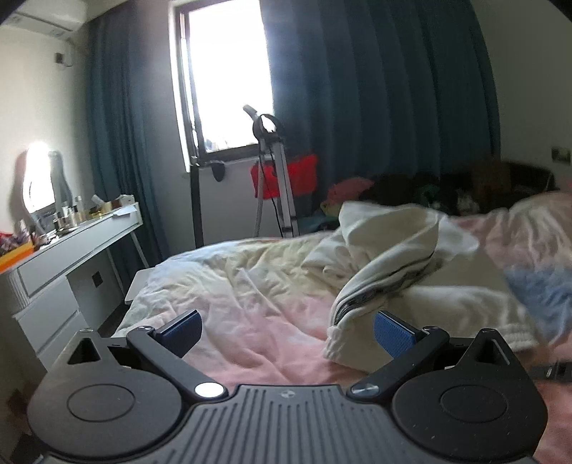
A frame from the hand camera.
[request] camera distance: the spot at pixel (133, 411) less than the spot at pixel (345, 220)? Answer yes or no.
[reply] Yes
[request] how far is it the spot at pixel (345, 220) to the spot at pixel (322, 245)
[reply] 0.079 meters
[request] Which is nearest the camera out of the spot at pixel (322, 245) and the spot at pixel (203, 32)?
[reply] The spot at pixel (322, 245)
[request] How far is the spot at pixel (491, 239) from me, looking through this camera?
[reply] 0.556 meters
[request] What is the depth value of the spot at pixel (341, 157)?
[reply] 1.603 meters
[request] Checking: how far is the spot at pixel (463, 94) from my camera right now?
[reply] 1.350 meters
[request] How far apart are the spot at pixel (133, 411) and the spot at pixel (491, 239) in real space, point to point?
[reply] 0.771 meters
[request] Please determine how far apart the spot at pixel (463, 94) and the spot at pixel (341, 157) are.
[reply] 1.076 meters
